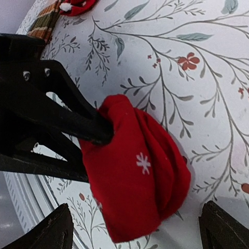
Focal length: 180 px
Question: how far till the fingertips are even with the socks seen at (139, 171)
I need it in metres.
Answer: 0.008 m

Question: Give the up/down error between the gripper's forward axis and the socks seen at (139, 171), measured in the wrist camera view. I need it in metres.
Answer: 0.027 m up

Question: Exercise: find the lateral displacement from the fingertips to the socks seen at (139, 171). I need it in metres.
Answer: 0.001 m right

